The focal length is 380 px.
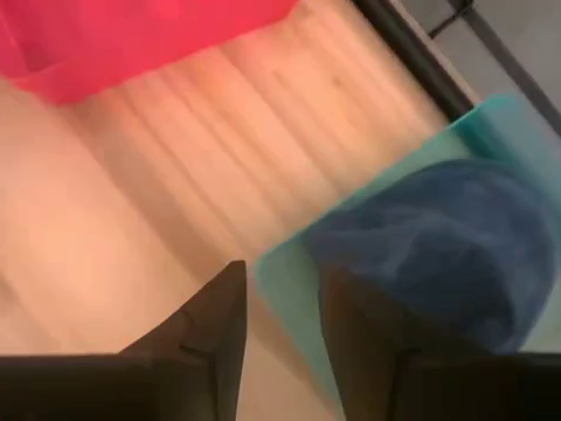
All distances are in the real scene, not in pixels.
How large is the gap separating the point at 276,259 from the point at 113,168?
0.506 ft

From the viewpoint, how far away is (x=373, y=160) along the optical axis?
0.356 m

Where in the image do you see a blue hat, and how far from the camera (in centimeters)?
(454, 253), 26.5 centimeters

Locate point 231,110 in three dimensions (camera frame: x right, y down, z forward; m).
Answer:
(-0.043, -0.087, 0.330)

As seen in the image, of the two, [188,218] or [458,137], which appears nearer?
[188,218]

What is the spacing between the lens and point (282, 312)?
1.048ft

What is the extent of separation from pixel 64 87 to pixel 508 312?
1.147 ft

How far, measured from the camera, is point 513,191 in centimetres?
31.3

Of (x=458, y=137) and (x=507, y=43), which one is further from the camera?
(x=507, y=43)

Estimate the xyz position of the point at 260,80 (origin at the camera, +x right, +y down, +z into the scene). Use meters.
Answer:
(-0.019, -0.116, 0.339)

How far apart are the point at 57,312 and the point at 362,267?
231 millimetres

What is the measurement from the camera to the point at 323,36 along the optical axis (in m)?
0.358

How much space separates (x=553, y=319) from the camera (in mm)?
356

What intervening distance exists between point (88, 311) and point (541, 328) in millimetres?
390

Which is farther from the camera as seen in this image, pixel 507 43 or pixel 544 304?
pixel 507 43

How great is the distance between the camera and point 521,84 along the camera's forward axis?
1460mm

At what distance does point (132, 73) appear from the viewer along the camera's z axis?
30.3 centimetres

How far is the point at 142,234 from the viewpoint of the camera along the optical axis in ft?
0.985
